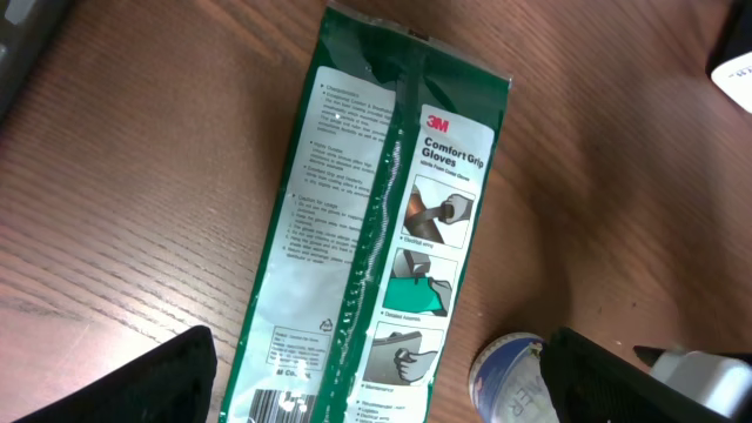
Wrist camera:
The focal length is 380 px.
- Which way is the green glove pack seen at <403, 105> from the fingertips, left or right, and how far?
- right by 0.6 inches
- How far must you still advance to be level with the green glove pack seen at <403, 105>?
- 6.9 inches
- Please tell me how far I should go up or down in the tool frame to center on the green glove pack seen at <403, 105>.
- up by 1.0 inches
